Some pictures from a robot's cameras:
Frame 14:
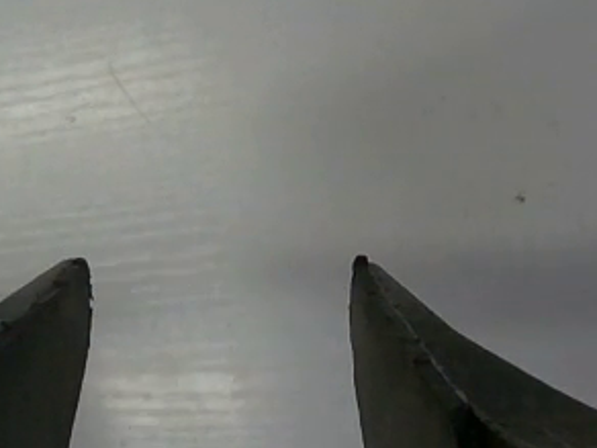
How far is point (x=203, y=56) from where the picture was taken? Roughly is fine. about 226 mm
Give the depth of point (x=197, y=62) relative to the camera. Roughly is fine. about 227 mm
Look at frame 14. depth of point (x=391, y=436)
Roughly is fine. about 105 mm
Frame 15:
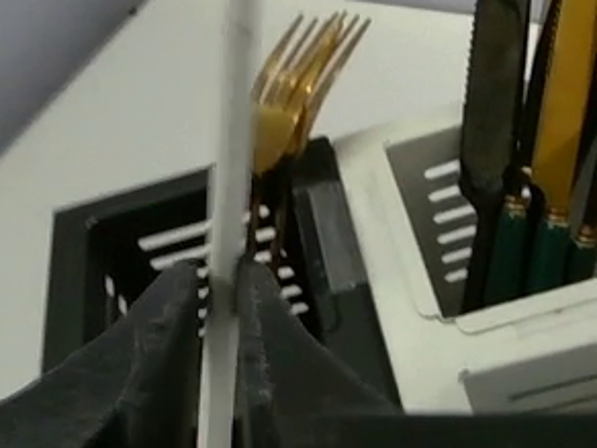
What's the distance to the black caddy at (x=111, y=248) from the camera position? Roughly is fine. about 296 mm
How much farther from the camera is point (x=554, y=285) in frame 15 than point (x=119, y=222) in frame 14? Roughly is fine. 40 mm
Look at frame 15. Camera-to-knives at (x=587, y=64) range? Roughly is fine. about 256 mm
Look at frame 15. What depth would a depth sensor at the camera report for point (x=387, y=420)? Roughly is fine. about 35 mm
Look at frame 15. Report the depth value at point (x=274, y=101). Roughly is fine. about 272 mm
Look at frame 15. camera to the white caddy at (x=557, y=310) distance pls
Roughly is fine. about 222 mm
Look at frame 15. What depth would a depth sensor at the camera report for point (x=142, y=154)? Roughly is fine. about 505 mm
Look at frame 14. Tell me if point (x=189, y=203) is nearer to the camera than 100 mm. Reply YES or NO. NO
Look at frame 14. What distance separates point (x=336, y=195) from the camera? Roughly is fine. about 226 mm
